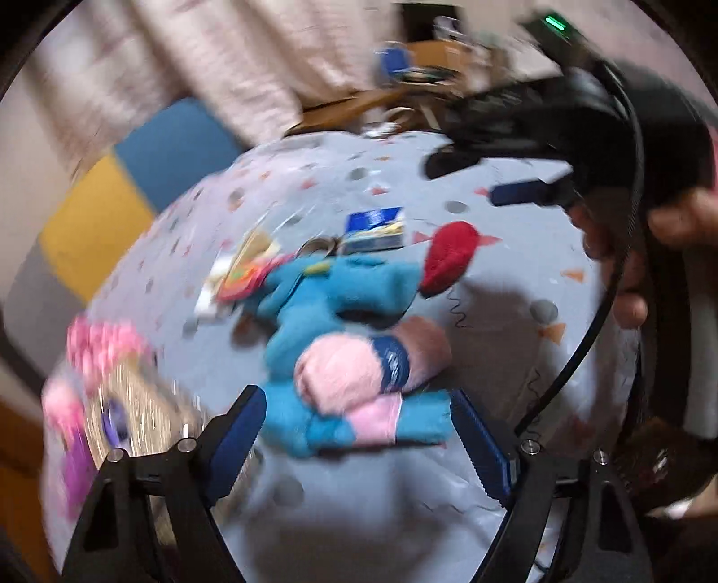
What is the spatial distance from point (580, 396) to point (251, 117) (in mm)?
1112

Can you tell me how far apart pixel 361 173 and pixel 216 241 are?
281 millimetres

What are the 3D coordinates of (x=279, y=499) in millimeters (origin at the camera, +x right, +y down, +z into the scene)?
(-64, 156, 185)

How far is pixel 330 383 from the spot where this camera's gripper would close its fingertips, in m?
0.03

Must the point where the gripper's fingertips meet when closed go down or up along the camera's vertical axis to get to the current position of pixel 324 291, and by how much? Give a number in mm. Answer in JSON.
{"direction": "up", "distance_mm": 54}

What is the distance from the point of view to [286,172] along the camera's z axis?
1.519 ft

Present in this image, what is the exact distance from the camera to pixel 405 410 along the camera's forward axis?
173 millimetres

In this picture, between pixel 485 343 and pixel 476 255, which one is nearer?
pixel 485 343

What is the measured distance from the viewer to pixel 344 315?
28.3 cm

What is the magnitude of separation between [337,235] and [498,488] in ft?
1.15

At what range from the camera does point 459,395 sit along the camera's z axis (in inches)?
3.75

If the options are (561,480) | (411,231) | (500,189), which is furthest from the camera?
(411,231)

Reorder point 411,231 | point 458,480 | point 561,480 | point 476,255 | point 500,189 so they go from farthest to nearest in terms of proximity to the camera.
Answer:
point 411,231, point 476,255, point 500,189, point 458,480, point 561,480

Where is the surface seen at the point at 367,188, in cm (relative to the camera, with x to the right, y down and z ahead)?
(1.9, -19.9, 41.1)

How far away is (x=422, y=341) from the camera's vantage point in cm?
19.8

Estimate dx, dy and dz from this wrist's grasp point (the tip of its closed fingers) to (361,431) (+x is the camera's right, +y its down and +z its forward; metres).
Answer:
(0.004, 0.042, 0.035)

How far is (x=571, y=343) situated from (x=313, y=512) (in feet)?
0.86

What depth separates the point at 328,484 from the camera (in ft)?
0.61

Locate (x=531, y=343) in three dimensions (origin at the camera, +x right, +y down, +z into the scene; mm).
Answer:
(153, 27, 205)

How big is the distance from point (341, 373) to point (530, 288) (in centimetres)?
20.7

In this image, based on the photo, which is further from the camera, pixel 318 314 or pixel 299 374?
pixel 318 314

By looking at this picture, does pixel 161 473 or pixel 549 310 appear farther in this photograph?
pixel 549 310

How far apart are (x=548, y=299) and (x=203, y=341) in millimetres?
398

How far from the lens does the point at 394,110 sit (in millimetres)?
839

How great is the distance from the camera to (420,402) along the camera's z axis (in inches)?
6.91

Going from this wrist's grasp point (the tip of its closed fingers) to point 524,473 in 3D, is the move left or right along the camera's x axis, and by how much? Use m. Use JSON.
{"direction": "right", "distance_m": 0.046}

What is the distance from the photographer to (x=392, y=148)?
0.50 metres
